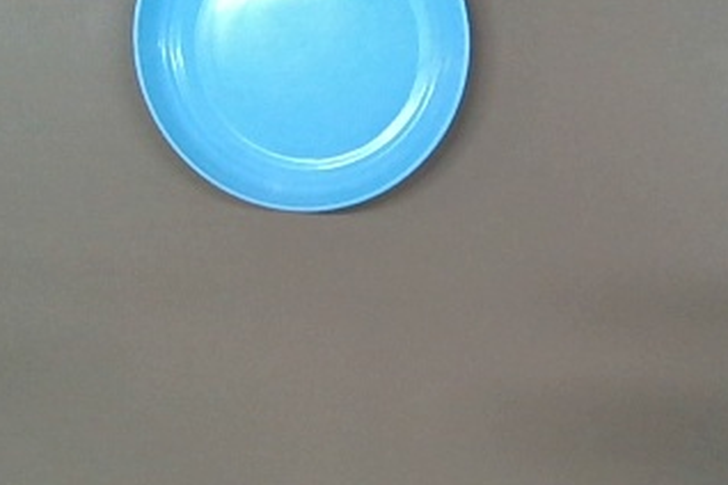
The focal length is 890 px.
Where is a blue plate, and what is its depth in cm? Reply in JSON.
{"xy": [303, 14], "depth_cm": 53.6}
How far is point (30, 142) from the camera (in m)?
0.555
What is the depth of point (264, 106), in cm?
54.4
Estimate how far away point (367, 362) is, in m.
0.579
